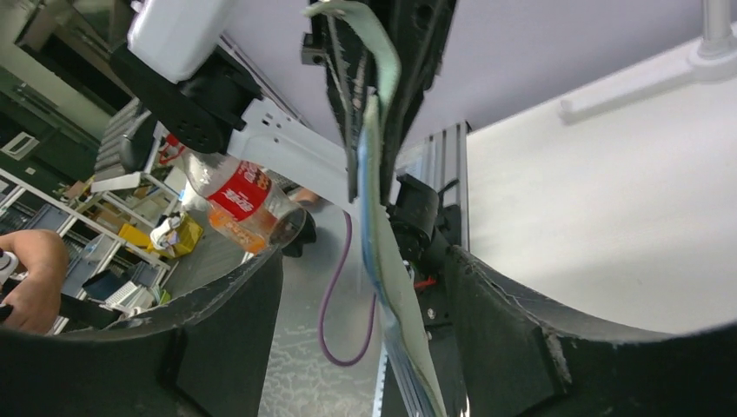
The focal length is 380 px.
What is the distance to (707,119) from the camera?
43.8cm

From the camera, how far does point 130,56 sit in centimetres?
33.2

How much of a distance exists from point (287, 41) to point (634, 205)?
0.578 metres

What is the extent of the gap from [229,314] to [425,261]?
421 millimetres

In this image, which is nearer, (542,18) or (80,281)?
(542,18)

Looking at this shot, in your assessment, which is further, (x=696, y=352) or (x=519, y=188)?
(x=519, y=188)

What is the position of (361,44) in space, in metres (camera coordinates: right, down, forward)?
(-0.002, -0.068, 0.154)

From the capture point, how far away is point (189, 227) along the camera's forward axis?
3396mm

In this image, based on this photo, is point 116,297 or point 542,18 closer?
point 542,18

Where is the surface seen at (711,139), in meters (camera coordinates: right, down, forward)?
(0.389, -0.079, 0.420)

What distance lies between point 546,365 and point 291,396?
1.873ft

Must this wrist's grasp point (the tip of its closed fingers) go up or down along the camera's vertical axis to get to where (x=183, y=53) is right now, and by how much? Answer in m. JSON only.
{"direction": "up", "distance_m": 0.153}

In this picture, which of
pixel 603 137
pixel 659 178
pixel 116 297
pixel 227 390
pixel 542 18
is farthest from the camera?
pixel 116 297

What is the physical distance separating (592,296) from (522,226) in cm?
13.1

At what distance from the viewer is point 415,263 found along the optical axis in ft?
1.629

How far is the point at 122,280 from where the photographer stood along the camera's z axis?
301.4 cm

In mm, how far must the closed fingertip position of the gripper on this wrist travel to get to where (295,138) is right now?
287

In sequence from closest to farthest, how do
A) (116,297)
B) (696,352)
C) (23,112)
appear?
(696,352), (116,297), (23,112)

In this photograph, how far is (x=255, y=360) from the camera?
0.364 feet

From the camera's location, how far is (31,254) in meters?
0.695

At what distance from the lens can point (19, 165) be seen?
4281mm

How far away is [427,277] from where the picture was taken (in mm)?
518

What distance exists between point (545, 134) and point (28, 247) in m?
0.945

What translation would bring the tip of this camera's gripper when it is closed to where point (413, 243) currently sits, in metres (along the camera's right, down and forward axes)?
(0.058, 0.024, 0.305)

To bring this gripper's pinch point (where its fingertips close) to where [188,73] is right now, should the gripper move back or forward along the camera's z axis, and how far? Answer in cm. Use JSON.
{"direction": "forward", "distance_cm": 19.5}

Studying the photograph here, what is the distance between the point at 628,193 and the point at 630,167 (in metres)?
0.041

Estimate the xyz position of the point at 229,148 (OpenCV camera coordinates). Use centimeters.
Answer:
(-14.6, -6.5, 40.0)
